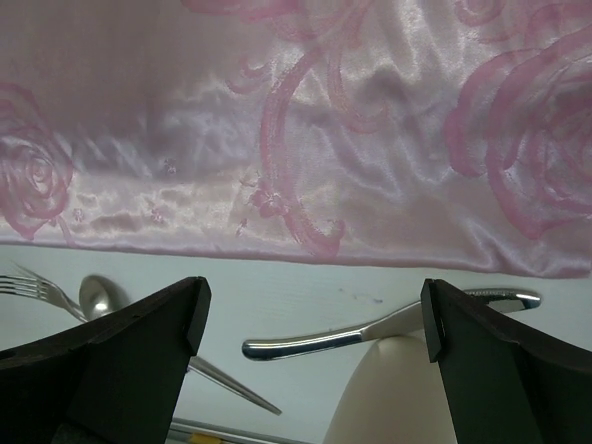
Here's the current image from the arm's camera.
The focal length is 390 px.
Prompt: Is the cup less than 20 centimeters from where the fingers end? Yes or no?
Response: Yes

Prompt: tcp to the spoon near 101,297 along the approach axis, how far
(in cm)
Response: Around 9.5 centimeters

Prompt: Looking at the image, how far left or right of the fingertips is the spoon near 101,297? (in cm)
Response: 19.2 centimeters left

